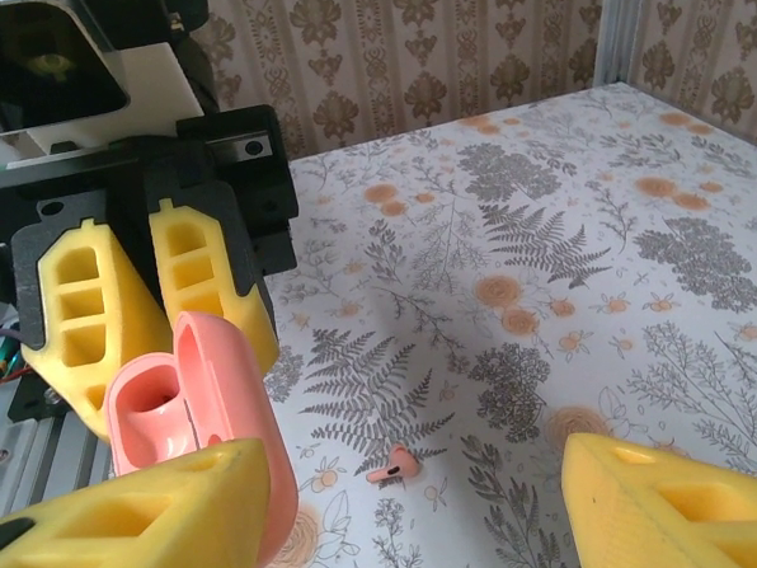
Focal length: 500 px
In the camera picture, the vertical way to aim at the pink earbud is down.
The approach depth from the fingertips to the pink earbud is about 15.8 cm.
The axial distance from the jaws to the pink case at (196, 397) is 2.2 cm.
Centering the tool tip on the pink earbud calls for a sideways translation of 0.3 cm left.
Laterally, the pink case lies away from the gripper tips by 5.1 cm left.
